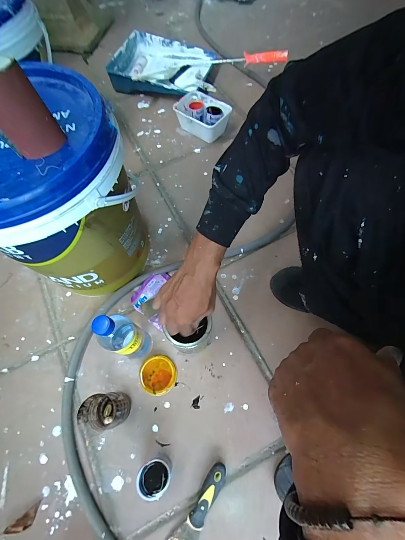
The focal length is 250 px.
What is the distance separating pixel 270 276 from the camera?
64.9cm

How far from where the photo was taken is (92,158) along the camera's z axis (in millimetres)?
342

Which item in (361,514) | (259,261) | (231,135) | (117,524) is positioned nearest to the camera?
(361,514)

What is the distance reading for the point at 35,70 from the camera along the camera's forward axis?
41.6 cm

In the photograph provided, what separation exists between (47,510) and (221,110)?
1.086 meters

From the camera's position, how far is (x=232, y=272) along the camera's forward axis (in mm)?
660

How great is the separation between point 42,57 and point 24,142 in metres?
0.467

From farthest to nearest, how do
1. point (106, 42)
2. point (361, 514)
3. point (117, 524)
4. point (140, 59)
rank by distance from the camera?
point (106, 42), point (140, 59), point (117, 524), point (361, 514)

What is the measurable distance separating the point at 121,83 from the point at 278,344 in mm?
1046

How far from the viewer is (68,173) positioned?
0.322m

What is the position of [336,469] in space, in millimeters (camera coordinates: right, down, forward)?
(64, 96, 120)

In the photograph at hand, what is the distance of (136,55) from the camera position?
1015mm

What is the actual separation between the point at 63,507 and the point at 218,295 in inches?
20.31

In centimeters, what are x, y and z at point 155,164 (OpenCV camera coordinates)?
(-15.2, -34.5, 82.1)

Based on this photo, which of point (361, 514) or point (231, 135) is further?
point (231, 135)

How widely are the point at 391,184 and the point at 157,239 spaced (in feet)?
1.823

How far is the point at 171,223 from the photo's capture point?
73.0 centimetres

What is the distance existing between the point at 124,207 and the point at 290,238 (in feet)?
1.472

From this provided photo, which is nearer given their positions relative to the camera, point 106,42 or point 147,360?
point 147,360

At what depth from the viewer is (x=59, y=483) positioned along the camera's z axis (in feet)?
1.611

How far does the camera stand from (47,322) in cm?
62.2

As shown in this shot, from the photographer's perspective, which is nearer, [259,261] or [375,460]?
[375,460]

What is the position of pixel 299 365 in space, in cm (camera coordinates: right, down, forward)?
(7.0, 6.9, 18.0)
